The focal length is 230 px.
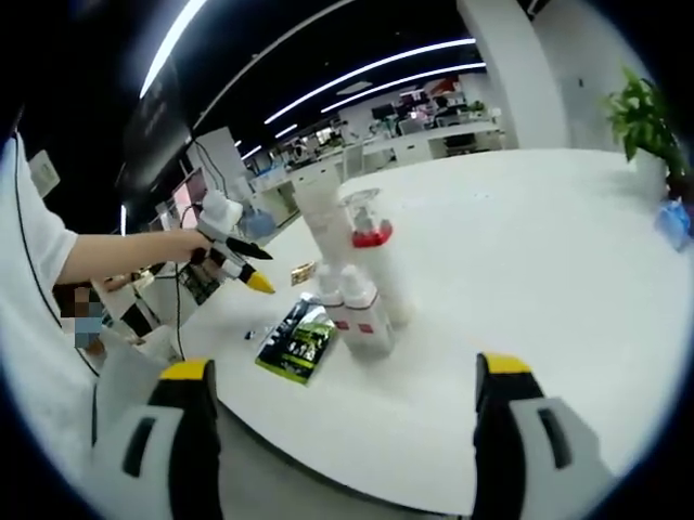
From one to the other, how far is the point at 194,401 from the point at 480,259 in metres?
0.37

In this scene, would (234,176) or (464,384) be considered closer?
(464,384)

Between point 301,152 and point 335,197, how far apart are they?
538.0cm

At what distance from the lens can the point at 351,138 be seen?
4901 millimetres

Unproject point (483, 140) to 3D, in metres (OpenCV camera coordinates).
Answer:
(1.962, -1.680, 2.468)

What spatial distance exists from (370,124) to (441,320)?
18.227 feet

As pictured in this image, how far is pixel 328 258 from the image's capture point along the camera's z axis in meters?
0.27

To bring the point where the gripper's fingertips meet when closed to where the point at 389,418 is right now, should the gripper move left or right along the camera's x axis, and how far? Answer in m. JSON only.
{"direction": "right", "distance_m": 0.031}

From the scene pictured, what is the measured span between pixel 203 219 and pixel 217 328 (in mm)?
247

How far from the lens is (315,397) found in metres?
0.22

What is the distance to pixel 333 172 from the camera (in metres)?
2.56

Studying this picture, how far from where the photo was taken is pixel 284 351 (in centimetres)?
30.1

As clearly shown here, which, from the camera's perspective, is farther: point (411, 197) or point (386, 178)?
point (386, 178)

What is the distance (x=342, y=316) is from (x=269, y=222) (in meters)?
3.59

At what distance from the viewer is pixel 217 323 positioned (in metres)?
0.45

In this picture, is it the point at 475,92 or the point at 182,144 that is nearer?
the point at 182,144

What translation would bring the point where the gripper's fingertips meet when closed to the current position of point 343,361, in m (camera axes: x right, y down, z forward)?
(-0.013, 0.070, 0.130)

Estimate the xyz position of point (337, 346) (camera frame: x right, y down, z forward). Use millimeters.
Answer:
(-9, 115, 282)

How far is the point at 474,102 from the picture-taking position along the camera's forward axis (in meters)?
3.76

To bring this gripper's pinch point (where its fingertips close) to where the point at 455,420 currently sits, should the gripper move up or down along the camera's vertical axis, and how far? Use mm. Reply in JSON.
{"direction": "down", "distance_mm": 88}

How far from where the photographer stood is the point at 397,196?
0.69 metres

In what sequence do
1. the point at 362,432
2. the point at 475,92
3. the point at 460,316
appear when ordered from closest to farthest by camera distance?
the point at 362,432 → the point at 460,316 → the point at 475,92

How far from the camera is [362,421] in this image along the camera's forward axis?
0.18m

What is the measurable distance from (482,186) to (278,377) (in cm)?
64.5

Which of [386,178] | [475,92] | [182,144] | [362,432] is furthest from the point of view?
[475,92]

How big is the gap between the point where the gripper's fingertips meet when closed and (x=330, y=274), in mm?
102

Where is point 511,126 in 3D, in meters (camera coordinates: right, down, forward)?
(1.830, -1.457, 1.671)
